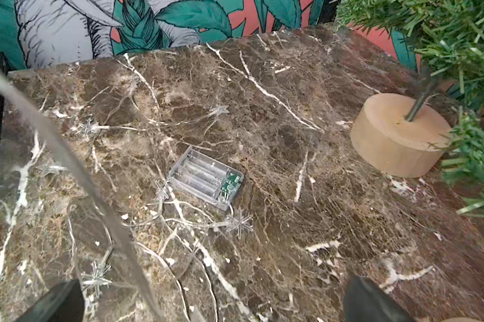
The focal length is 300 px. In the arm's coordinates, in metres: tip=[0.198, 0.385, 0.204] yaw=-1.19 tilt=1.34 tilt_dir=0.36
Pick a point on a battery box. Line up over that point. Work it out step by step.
Battery box: at (207, 182)
Where the gripper would land: below the picture
Error right in the picture ~ 0.012 m
Error up in the picture ~ 0.192 m
Picture right, in the arm's axes = (cos(yaw), sin(yaw)) = (cos(-1.19), sin(-1.19)) = (0.372, -0.928)
Picture up, in the arm's axes = (-sin(yaw), cos(yaw)) = (0.928, 0.372)
Move = error right * picture right + error up * picture up = 0.012 * (0.372, -0.928) + 0.192 * (0.928, 0.372) = (0.183, 0.060) m
Goal = tip + move = (0.198, 0.385) + (0.183, 0.060) = (0.381, 0.445) m
Distance to move = sqrt(0.183**2 + 0.060**2) = 0.193 m
Lined up before moving (within 0.02 m)? 0.193 >= 0.02, so no
